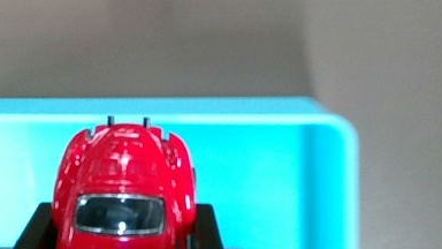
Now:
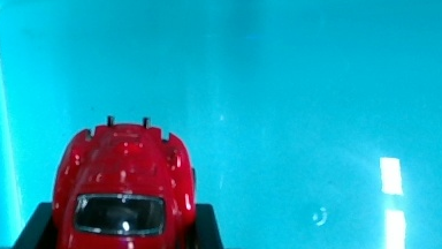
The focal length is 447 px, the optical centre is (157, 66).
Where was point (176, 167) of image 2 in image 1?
on the gripper
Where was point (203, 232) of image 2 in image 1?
on the gripper
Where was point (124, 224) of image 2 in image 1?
moved
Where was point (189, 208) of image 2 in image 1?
on the gripper
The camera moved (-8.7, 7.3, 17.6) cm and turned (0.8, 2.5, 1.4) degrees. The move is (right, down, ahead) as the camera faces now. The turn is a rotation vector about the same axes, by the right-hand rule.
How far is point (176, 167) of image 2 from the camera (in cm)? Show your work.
In image 1: it moves with the camera, so can't triangulate
Estimated depth: about 14.7 cm
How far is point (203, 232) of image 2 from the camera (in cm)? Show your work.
In image 1: it moves with the camera, so can't triangulate
Estimated depth: about 13.5 cm
